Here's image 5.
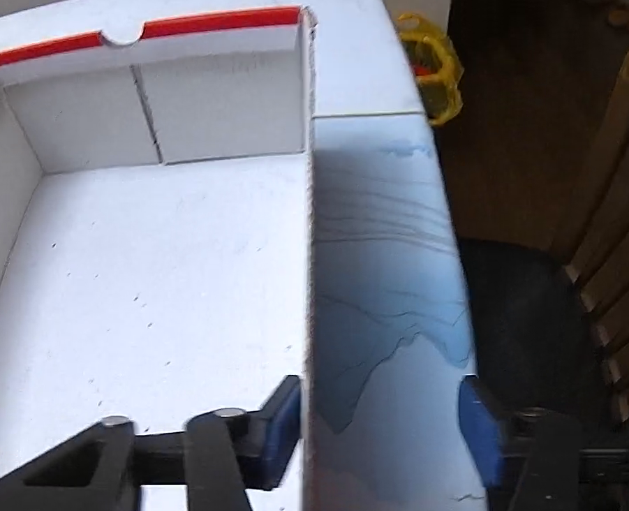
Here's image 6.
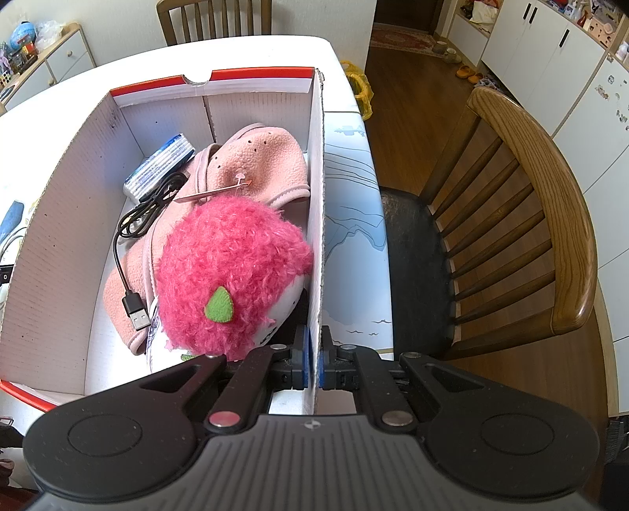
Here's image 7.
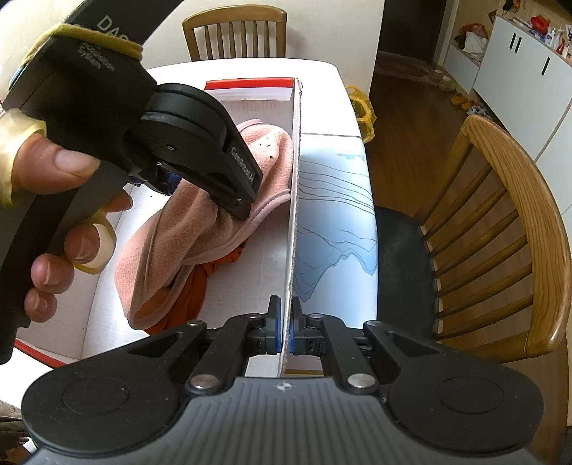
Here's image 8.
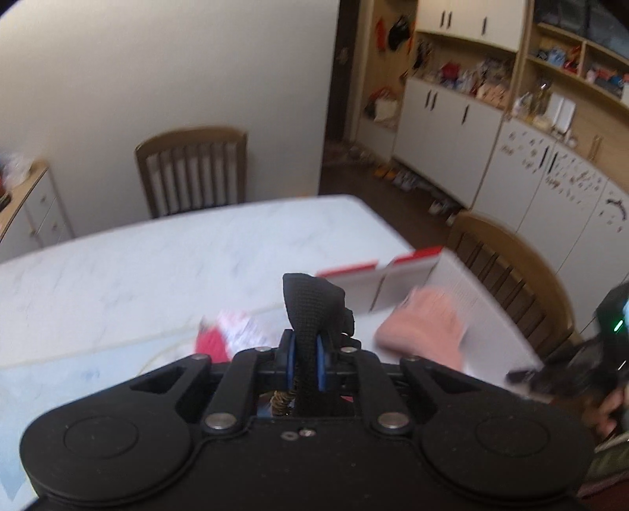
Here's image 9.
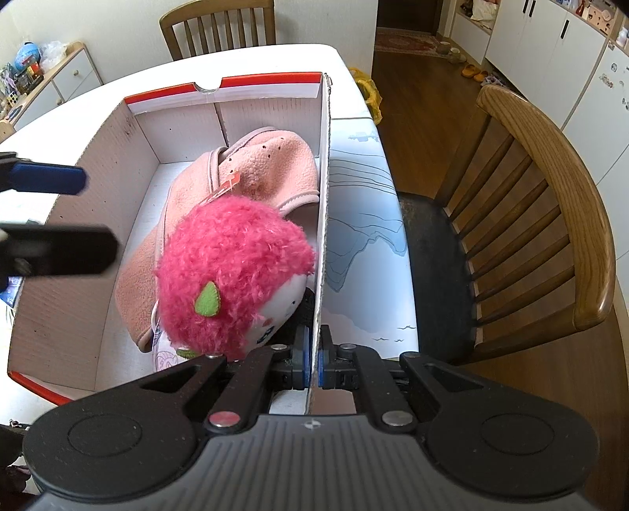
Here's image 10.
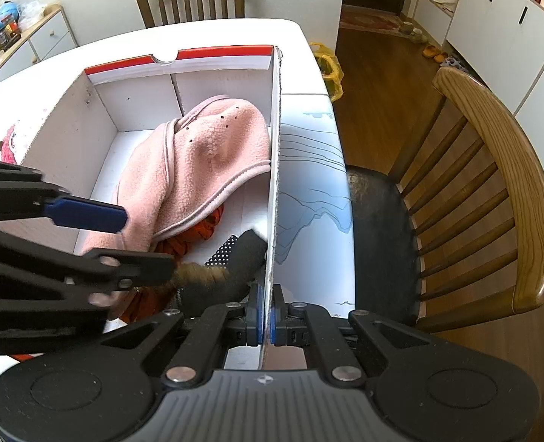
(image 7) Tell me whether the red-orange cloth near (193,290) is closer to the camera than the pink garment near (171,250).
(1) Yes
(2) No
2
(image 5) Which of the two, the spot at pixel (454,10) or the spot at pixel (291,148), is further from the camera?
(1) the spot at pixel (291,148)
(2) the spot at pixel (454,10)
2
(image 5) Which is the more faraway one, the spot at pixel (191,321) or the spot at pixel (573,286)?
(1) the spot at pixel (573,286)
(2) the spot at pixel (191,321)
1
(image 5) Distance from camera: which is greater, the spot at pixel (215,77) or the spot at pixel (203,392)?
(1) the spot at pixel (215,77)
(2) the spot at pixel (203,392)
1
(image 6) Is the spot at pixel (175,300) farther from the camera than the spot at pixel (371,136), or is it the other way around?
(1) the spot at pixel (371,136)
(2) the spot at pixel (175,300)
1
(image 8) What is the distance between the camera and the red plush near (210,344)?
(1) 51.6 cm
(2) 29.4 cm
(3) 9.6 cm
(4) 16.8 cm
2
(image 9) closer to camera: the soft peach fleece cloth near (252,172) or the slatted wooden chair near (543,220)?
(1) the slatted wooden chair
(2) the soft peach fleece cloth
2
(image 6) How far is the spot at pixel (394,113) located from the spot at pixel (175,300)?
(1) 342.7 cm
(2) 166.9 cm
2
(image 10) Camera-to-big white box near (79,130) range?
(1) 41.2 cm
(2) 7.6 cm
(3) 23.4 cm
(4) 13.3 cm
3
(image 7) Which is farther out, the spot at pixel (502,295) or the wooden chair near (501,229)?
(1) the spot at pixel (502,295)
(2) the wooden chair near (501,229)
1
